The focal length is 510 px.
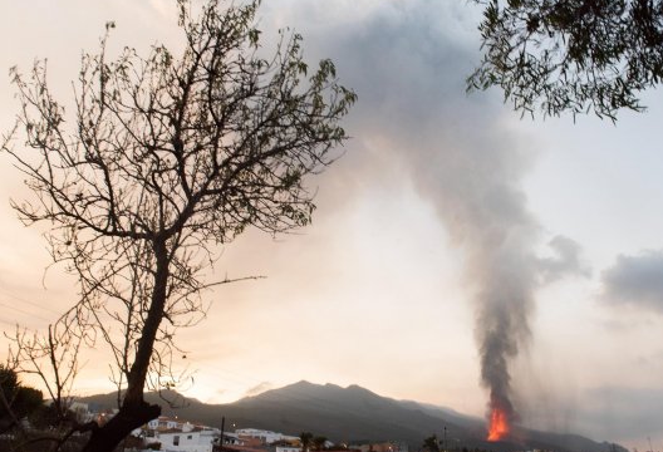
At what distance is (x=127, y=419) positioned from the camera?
5.10 metres

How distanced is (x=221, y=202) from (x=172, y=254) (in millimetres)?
907

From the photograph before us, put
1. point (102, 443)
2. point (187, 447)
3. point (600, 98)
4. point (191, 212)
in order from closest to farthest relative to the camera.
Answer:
point (102, 443), point (191, 212), point (600, 98), point (187, 447)

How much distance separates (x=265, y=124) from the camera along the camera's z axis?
645cm

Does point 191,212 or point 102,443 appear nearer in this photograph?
point 102,443

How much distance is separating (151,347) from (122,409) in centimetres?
67

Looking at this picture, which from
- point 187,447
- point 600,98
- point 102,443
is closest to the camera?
point 102,443

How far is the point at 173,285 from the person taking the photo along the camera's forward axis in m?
5.83

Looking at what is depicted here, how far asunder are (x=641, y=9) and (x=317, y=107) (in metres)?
4.49

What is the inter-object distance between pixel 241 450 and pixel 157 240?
7321 centimetres

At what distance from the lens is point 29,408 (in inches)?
783

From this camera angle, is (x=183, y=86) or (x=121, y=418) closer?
(x=121, y=418)

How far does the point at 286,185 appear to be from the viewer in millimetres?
6616

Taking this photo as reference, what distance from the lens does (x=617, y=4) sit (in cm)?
680

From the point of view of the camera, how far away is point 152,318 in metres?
5.55

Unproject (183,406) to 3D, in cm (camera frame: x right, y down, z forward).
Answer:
(-145, 177, 512)

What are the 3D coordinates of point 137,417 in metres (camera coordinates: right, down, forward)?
(-1.92, 1.89, 5.18)

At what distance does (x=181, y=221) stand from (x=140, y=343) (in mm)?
1401

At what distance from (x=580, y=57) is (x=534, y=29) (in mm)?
765

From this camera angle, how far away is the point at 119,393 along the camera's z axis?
503cm

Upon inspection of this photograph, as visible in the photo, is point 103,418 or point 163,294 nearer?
point 163,294

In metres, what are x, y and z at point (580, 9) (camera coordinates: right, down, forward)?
(3.41, -2.97, 6.82)

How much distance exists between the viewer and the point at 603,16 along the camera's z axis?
6.92 meters
